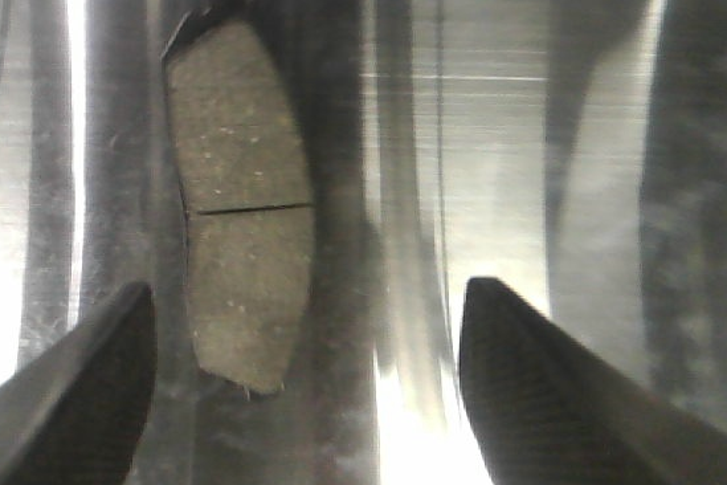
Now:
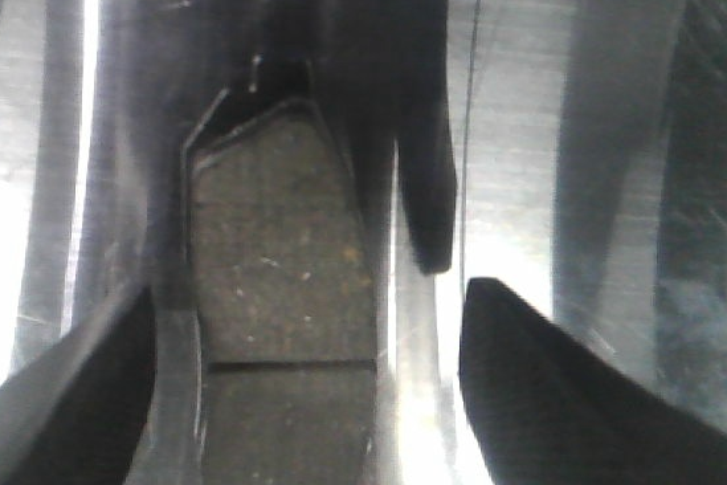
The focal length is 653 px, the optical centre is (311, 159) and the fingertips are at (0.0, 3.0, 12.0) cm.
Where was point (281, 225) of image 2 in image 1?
[233, 102]
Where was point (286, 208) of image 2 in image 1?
[235, 88]
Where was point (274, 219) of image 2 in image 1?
[228, 97]
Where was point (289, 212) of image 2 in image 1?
[237, 91]
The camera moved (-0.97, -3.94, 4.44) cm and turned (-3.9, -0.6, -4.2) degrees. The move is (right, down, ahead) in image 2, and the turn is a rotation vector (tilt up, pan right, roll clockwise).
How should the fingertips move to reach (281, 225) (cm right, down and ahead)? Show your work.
Same point in image 1: (233, 102)
Lens distortion: small
Corrected for the turn = (233, 102) rotated by (3.9, 0.6, 4.2) degrees = (245, 52)
Disparity in y = 52 - 225 = -173 px
Pixels from centre = 52 - 159 = -107 px
Depth = (focal length * move down - pixels from centre * move ahead) / disparity = (653 * (-3.94) - (-107) * 4.44) / (-173) = (-2572.82 - (-475.08)) / (-173) = -2097.74 / (-173) = 12.1 cm
Right of the camera = (x - centre x) * depth / focal length = (281 - 311) * 12.1 / 653 = -0.6 cm
Down from the camera = (y - centre y) * depth / focal length = (225 - 159) * 12.1 / 653 = 1.2 cm
From the fingertips = (right, down, depth) - fingertips = (-0.6, 1.2, 12.1) - (0.0, 3.0, 12.0) = (-0.6, -1.8, 0.1) cm
Is that point where the fingertips would close? maybe
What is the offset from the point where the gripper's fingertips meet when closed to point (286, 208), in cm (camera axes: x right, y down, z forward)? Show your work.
Same point in image 1: (235, 88)
Lens distortion: small
Corrected for the turn = (235, 88) rotated by (3.9, 0.6, 4.2) degrees = (248, 38)
Disparity in y = 38 - 208 = -170 px
Pixels from centre = 38 - 159 = -121 px
Depth = (focal length * move down - pixels from centre * move ahead) / disparity = (653 * (-3.94) - (-121) * 4.44) / (-170) = (-2572.82 - (-537.24)) / (-170) = -2035.58 / (-170) = 12.0 cm
Right of the camera = (x - centre x) * depth / focal length = (286 - 311) * 12.0 / 653 = -0.5 cm
Down from the camera = (y - centre y) * depth / focal length = (208 - 159) * 12.0 / 653 = 0.9 cm
From the fingertips = (right, down, depth) - fingertips = (-0.5, 0.9, 12.0) - (0.0, 3.0, 12.0) = (-0.5, -2.1, 0.0) cm
Is that point where the fingertips would close? no
